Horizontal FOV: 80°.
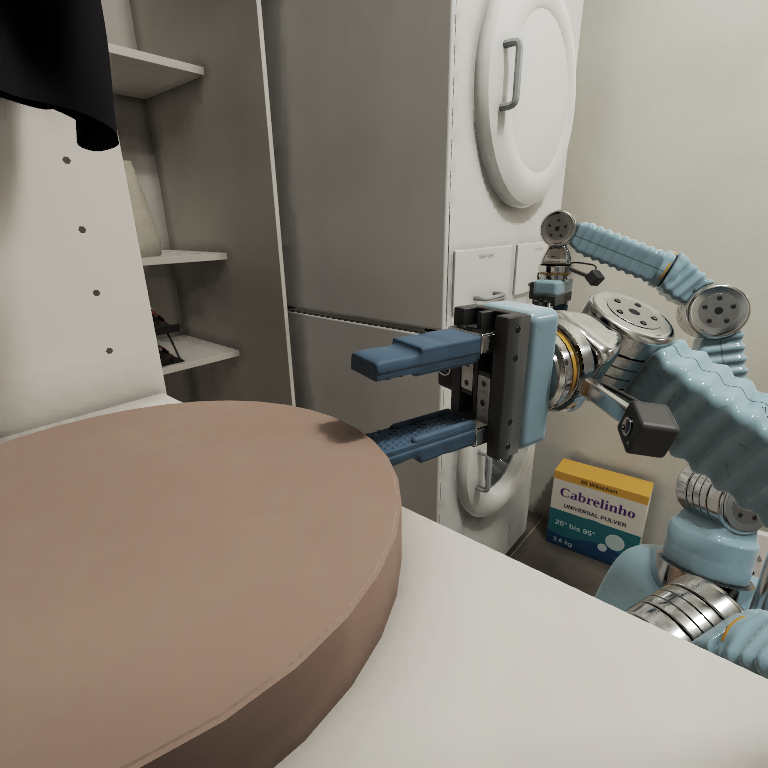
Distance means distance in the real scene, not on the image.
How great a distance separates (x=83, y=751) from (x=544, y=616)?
151mm

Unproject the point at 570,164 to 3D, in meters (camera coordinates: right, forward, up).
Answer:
(0.563, 1.364, 0.662)

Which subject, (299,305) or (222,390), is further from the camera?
(222,390)

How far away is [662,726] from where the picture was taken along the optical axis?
13.8cm

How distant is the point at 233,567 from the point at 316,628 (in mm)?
42

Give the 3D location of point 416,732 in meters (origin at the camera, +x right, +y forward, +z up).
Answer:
(0.010, 0.137, -0.106)

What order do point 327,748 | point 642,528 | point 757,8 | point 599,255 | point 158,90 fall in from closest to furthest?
point 327,748, point 599,255, point 757,8, point 158,90, point 642,528

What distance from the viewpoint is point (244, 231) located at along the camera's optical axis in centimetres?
120.5

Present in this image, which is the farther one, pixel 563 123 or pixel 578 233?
pixel 563 123

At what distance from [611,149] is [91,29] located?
4.650ft

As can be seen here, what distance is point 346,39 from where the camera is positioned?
2.977ft

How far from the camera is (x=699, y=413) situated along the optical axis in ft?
1.018

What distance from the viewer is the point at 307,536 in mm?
177

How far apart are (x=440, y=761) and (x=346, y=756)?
0.027 meters

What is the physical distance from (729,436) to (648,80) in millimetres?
1310

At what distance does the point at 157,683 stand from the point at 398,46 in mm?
1011

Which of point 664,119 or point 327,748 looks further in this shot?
point 664,119

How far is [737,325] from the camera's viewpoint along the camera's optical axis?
0.785 meters

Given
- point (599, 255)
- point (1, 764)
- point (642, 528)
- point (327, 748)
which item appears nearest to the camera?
point (1, 764)

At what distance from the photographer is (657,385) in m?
0.328

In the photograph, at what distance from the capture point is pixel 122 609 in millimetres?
144

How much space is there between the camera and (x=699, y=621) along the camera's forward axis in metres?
0.528

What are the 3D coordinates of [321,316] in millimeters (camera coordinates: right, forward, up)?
(-163, 1182, 176)
